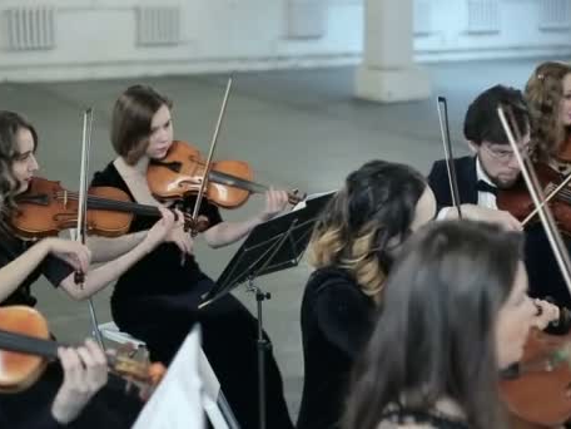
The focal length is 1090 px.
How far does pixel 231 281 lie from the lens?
103 inches

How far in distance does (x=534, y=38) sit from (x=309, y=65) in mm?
2711

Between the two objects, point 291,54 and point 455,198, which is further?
point 291,54

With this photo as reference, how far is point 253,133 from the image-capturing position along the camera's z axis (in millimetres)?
7501

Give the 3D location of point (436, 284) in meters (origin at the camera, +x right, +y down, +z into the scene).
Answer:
(0.21, 0.10, 1.52)

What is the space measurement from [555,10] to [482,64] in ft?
4.72

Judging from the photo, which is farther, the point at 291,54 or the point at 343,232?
the point at 291,54

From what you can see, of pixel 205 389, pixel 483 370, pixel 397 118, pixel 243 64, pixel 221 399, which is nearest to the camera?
pixel 483 370

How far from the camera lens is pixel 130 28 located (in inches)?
394

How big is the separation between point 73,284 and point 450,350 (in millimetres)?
1507

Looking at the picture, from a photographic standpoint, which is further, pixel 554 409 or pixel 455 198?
pixel 455 198

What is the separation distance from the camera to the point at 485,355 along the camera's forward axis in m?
1.51

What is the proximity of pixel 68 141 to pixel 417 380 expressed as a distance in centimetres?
590

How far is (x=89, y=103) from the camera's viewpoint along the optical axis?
28.0ft

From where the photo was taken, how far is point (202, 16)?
10.3m

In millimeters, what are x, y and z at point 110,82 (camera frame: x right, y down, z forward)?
(-1551, -1173, 9683)

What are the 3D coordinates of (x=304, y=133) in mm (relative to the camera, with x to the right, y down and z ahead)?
(134, -559, 7547)

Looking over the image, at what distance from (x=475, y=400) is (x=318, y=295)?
0.78m

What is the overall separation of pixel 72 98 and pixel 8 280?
6.46 meters

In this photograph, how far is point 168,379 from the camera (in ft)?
5.79

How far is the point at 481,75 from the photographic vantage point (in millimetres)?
10199

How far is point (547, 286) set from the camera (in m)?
2.96

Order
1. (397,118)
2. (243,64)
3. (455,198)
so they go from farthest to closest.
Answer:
(243,64), (397,118), (455,198)
